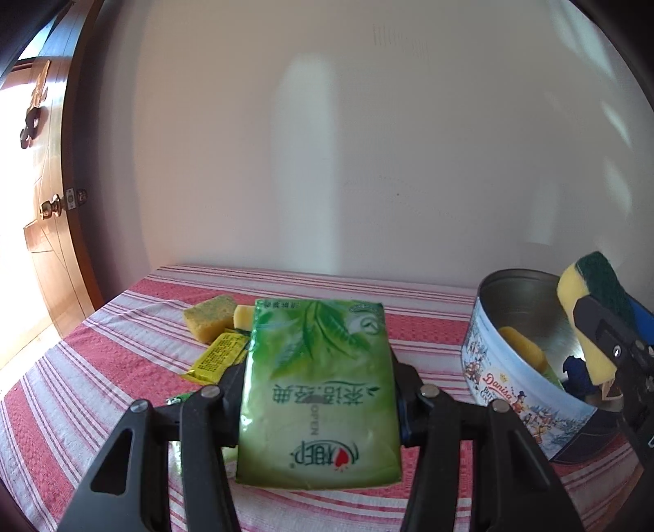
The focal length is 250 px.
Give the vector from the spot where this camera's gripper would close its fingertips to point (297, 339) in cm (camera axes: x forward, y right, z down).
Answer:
(-5.1, -0.7, -1.6)

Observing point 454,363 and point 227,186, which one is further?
point 227,186

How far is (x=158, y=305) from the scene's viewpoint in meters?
0.314

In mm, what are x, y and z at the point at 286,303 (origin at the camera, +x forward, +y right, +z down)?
(88, -12, 8)

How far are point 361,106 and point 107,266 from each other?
80.2cm

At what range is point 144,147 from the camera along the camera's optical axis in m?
0.382

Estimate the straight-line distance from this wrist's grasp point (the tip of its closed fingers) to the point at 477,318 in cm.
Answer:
14.7

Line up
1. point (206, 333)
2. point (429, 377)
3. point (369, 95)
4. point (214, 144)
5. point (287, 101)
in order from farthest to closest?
point (214, 144)
point (287, 101)
point (369, 95)
point (206, 333)
point (429, 377)

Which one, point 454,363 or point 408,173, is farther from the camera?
point 408,173

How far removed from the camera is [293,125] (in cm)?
31.7

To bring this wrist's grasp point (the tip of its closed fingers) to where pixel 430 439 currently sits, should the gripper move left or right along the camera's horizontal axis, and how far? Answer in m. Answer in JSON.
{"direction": "right", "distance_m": 0.031}

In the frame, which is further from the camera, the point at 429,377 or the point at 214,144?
the point at 214,144

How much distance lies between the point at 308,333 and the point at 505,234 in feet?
1.222

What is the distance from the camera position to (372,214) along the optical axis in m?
0.348

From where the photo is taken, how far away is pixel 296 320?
0.084 metres

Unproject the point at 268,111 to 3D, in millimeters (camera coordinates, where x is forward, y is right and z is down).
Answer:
(314, -77, -257)

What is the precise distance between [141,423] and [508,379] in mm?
205

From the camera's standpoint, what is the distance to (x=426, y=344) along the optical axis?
239 millimetres

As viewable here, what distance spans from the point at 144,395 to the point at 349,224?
0.339 meters

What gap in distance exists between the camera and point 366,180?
0.329m

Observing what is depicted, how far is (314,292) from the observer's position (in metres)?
0.347

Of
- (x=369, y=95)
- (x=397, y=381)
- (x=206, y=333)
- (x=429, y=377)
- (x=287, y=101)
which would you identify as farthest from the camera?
(x=287, y=101)

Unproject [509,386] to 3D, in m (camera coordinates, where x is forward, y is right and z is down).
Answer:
(0.127, 0.134, 0.075)

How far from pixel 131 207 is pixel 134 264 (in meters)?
0.154

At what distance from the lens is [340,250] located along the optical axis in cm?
38.4

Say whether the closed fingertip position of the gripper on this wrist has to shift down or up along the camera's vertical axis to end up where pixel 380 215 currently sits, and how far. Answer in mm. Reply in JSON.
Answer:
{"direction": "up", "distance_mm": 128}

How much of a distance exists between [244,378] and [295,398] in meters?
0.019
